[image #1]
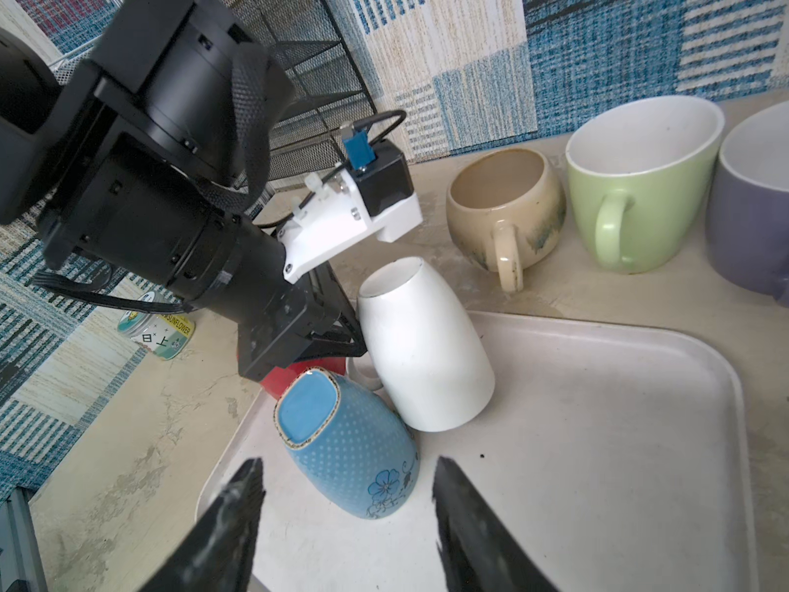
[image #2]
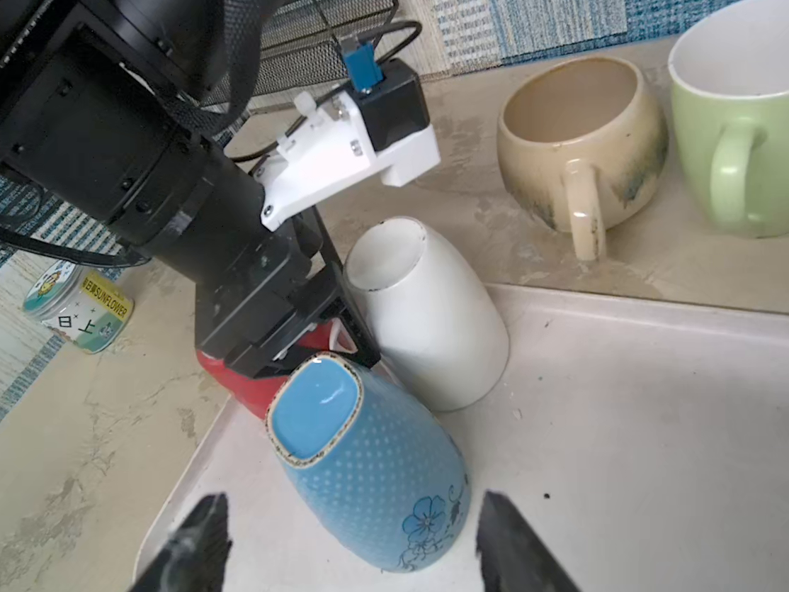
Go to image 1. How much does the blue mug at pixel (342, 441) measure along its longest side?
The estimated length of the blue mug at pixel (342, 441) is 118 mm.

